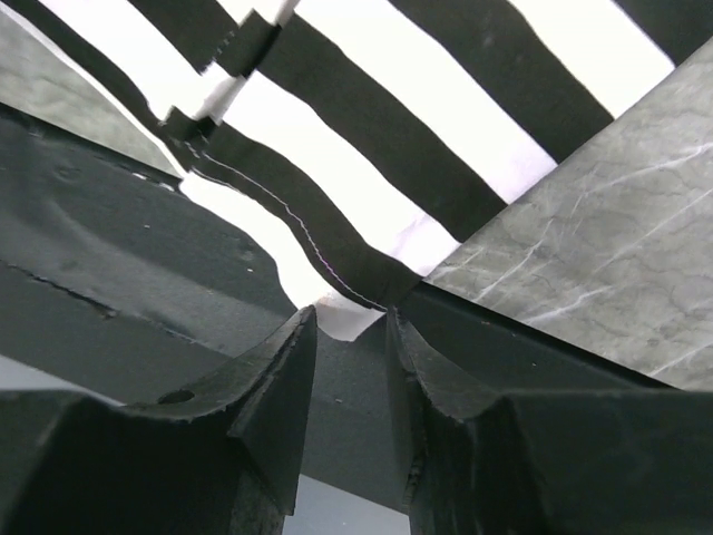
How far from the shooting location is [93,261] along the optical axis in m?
0.18

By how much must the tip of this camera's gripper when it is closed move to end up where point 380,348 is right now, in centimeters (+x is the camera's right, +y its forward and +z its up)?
(1.1, 2.9, -1.5)

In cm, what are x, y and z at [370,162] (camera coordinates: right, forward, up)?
(0.2, 13.9, 3.3)

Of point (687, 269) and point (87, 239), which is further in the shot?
point (87, 239)

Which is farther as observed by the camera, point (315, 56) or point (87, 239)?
point (87, 239)

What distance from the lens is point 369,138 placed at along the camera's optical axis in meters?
0.14

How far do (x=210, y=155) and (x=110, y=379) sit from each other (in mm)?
130

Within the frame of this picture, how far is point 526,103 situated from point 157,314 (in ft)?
0.54

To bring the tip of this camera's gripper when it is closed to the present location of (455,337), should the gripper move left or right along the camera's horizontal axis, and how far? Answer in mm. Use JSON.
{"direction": "right", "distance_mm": 41}

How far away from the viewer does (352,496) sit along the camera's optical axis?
0.22 meters

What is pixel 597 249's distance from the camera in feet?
0.49

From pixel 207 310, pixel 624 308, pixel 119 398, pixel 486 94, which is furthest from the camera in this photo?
pixel 119 398

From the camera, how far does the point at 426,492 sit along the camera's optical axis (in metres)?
0.06

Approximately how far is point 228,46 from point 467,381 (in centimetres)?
11.5

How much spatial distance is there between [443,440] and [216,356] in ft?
0.53

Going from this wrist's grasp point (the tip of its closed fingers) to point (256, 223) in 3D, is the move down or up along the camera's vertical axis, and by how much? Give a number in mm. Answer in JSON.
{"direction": "up", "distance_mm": 33}

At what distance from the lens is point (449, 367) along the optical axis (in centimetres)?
9.4

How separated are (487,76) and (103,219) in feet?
0.50

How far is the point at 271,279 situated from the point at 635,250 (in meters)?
0.13

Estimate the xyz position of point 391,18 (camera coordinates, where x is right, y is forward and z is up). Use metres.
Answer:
(0.007, 0.123, 0.070)

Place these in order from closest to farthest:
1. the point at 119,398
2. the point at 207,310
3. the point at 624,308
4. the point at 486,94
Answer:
1. the point at 486,94
2. the point at 624,308
3. the point at 207,310
4. the point at 119,398

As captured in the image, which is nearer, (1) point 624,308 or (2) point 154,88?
(2) point 154,88

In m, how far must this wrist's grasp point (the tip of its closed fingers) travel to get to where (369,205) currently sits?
0.04

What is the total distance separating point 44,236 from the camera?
17.9 cm

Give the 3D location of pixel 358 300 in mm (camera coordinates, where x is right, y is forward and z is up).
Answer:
(-3, 156, -12)

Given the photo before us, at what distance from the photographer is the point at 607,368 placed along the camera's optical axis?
6.66 inches

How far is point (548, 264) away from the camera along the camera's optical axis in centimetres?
15.5
